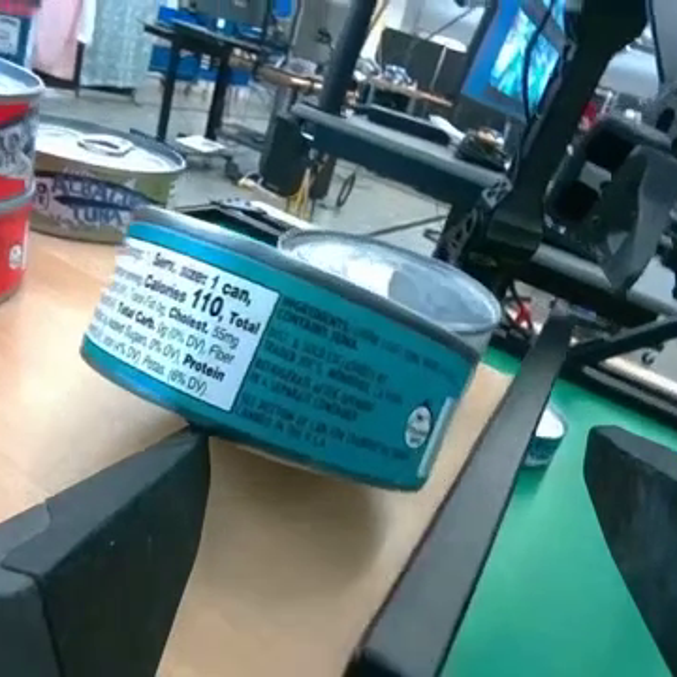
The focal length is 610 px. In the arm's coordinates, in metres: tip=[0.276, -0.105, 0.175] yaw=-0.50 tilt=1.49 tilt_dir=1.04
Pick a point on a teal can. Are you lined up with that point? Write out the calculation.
Teal can: at (305, 348)
Where the gripper would land if lowered straight down: (326, 601)
Gap right in the picture: about -0.022 m
Gap up in the picture: about 0.009 m
Picture right, in the arm's axes = (cos(yaw), sin(yaw)) = (cos(-0.50), sin(-0.50)) = (0.878, -0.479)
Picture up, in the arm's axes = (-sin(yaw), cos(yaw)) = (0.479, 0.878)
Move = gap right * picture right + gap up * picture up = -0.022 * (0.878, -0.479) + 0.009 * (0.479, 0.878) = (-0.015, 0.018) m
Goal = tip + move = (0.276, -0.105) + (-0.015, 0.018) = (0.261, -0.087) m
Distance to move = sqrt((-0.015)^2 + 0.018^2) = 0.023 m
Lined up (within 0.02 m)? 0.023 >= 0.02, so no
